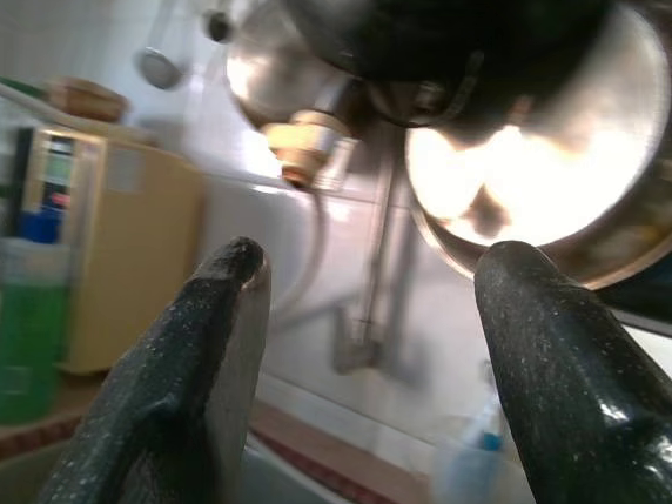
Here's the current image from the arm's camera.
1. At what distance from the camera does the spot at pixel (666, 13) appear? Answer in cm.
35.7 cm
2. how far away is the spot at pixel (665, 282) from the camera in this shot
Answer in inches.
14.2 in
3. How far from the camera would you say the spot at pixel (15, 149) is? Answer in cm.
64.4 cm
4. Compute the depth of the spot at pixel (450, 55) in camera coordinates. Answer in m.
0.363 m
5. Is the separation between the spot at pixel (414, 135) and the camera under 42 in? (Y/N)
Y
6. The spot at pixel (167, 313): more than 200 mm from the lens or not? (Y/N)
N
